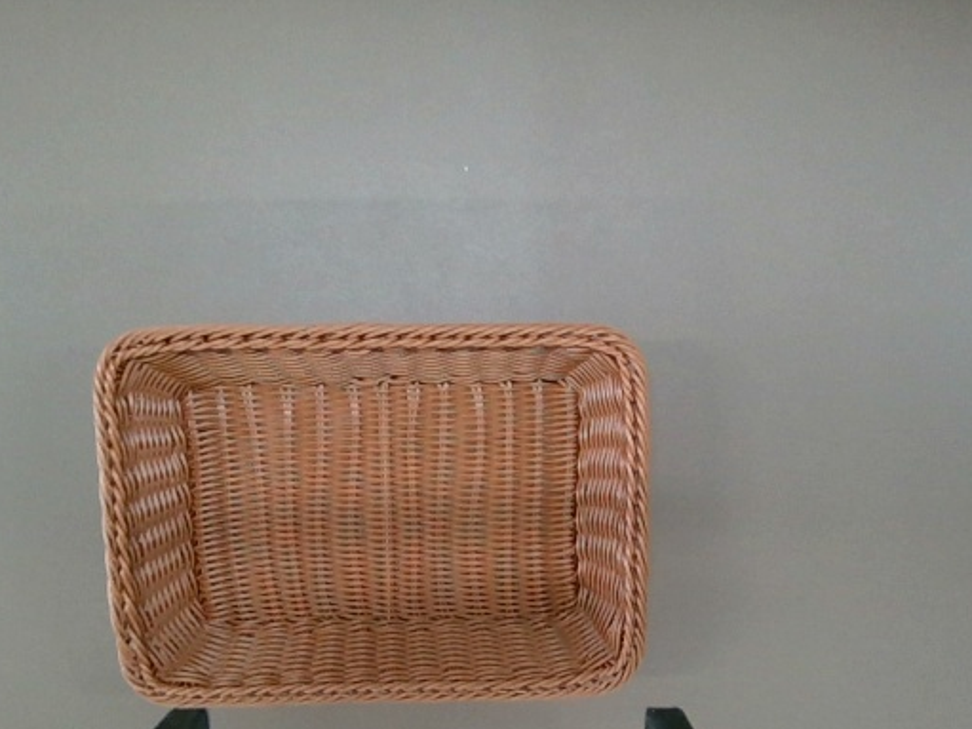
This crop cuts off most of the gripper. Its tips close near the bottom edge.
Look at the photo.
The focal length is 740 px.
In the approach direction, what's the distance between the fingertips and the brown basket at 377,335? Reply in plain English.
The fingertips would draw even with the brown basket at 377,335 after a forward move of 28.4 cm.

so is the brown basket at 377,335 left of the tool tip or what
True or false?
True.

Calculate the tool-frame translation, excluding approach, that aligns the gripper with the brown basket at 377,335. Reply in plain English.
The in-plane displacement from the gripper axis to the brown basket at 377,335 amounts to 4.9 cm left and 10.3 cm up.

